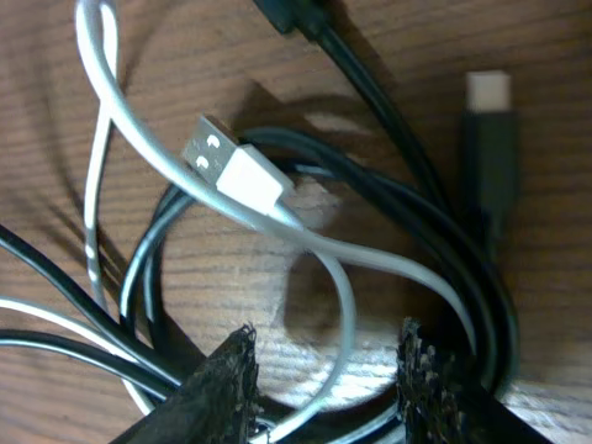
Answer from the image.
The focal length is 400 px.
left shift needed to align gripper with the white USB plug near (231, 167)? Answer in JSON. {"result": true}
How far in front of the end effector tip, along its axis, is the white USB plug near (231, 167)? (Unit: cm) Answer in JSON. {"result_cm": 1.7}
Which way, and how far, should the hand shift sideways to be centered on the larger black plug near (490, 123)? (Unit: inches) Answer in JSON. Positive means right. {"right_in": 1.4}
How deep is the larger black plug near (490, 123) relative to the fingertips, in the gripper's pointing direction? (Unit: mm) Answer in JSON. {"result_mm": 10}
